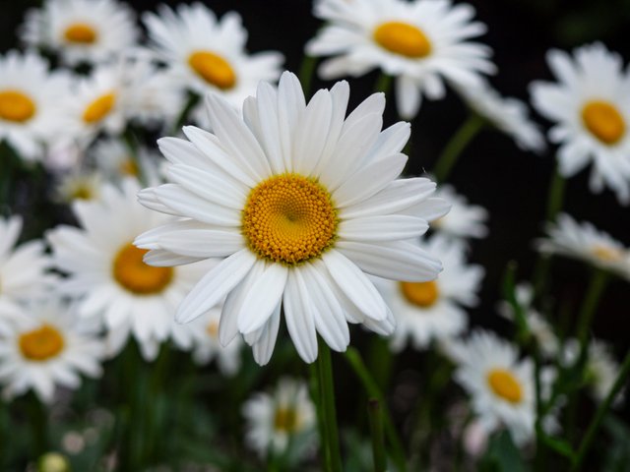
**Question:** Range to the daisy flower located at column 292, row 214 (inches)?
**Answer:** Estimated at 10.4 inches.

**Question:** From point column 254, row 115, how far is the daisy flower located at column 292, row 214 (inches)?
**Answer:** My estimate is 1.0 inches.

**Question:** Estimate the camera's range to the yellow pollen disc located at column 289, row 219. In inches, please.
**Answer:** Its depth is about 10.4 inches.

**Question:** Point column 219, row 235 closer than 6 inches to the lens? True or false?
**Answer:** False.

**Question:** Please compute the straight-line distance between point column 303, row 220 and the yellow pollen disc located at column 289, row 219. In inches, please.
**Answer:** Somewhere around 0.2 inches.

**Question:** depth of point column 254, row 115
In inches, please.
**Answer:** 10.3 inches from the camera.

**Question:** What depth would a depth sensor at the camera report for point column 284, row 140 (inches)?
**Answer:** It's about 10.3 inches away.

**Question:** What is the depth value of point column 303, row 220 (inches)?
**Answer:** It's 10.5 inches away.

